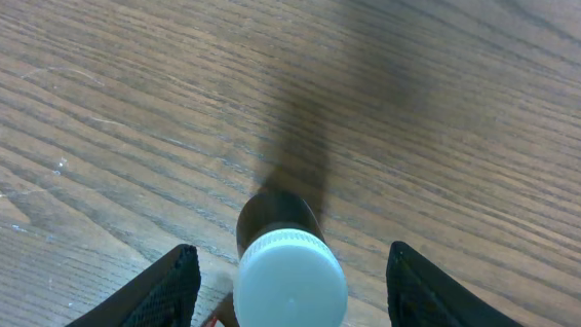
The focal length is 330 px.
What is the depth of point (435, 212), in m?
0.199
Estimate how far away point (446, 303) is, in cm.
6.2
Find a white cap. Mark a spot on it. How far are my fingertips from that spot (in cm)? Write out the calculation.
Where the fingertips would meet: pixel (281, 260), depth ~ 9.5 cm
White cap: pixel (289, 284), depth ~ 8.3 cm
Forward = object depth - fingertip depth = 8.3 - 9.5 = -1.2 cm
Right of the fingertips ~ 0.2 cm
Down from the fingertips ~ 0.2 cm
Total distance = sqrt(forward**2 + right**2 + down**2) = sqrt((-1.2)**2 + 0.2**2 + 0.2**2) = 1.2 cm
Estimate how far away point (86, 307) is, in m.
0.184
